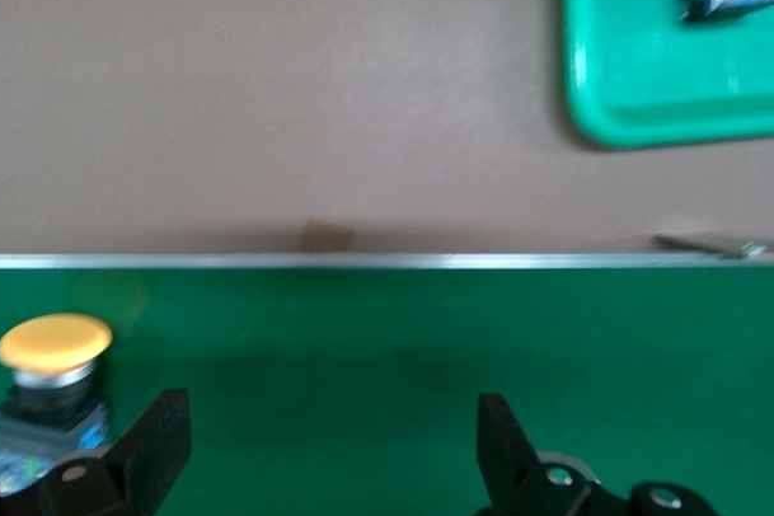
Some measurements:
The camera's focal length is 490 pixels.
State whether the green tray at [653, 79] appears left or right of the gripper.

Right.

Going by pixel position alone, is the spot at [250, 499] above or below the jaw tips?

Below.

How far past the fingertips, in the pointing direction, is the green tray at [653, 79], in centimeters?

Approximately 11.5 centimeters.

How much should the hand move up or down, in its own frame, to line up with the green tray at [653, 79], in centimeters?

Up 12.7 centimeters.

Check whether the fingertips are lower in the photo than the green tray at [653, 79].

Yes.

